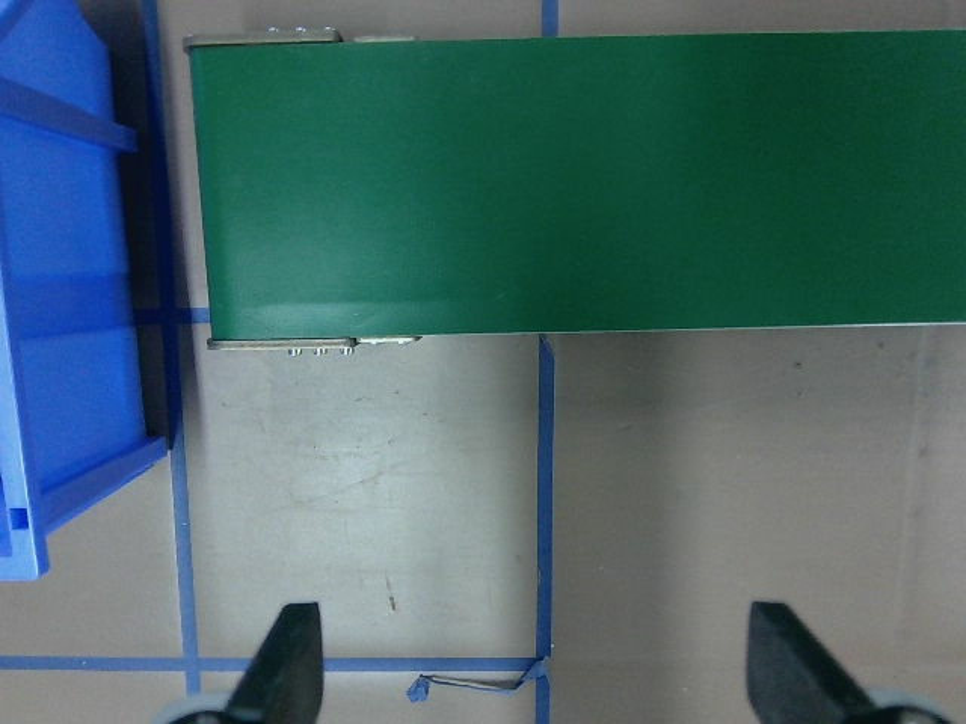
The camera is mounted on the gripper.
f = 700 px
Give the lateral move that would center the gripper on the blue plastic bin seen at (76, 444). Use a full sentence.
Seen from the wrist camera, the blue plastic bin seen at (76, 444) is offset from the fingertips by 23 centimeters to the left.
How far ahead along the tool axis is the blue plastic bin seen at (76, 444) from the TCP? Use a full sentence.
The along-axis distance from the fingertips to the blue plastic bin seen at (76, 444) works out to 21 centimeters.
